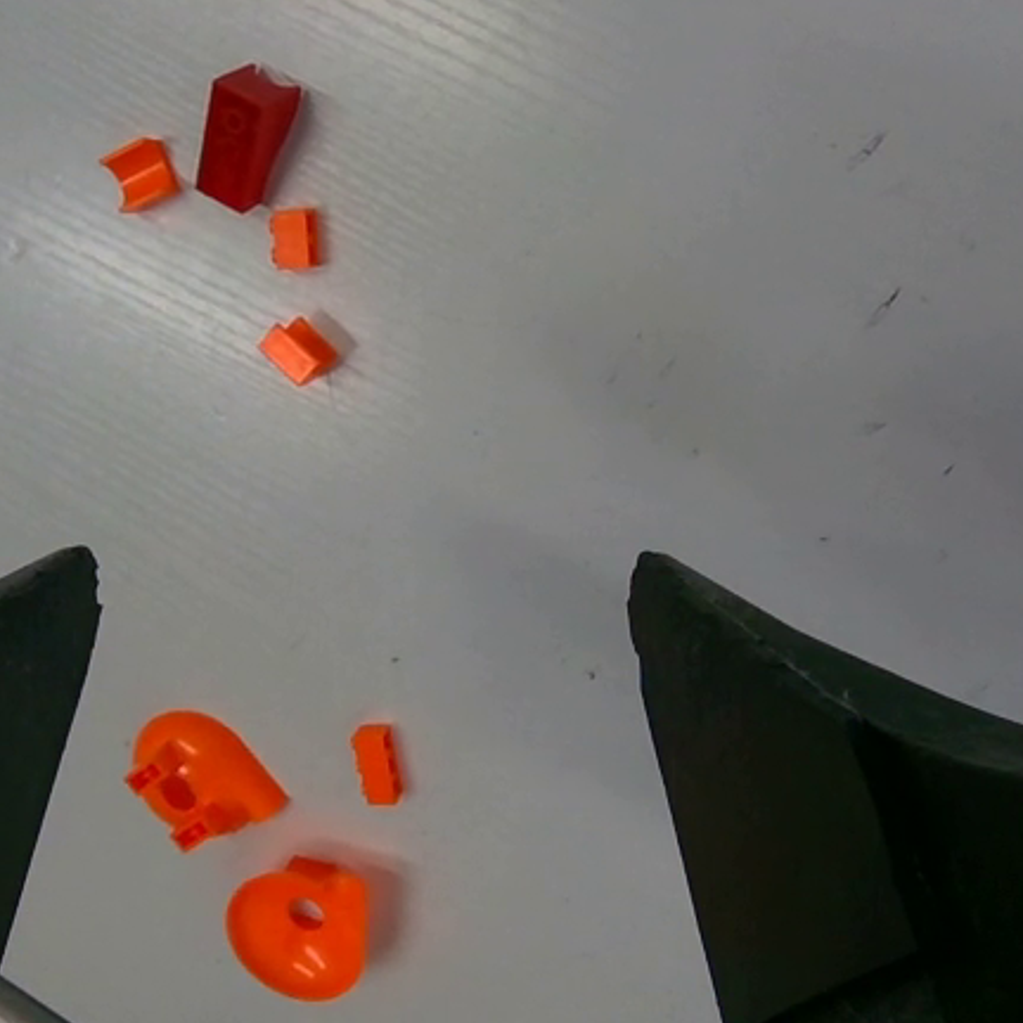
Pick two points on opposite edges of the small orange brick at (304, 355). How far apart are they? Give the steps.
True span ~ 1.8 cm
Edges: (275, 326), (322, 373)
Span in pixels = sqrt((322 - 275)**2 + (373 - 326)**2) = 66 px
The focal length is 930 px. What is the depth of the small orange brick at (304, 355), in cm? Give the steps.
Depth = focal length * true span / span in pixels = 930 * 1.8 / 66 = 25.4 cm
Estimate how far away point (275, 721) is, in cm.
29.9
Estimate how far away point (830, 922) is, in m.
0.081
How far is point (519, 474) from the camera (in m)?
0.255
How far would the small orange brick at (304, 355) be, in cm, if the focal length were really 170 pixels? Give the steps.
Depth = focal length * true span / span in pixels = 170 * 1.8 / 66 = 4.6 cm
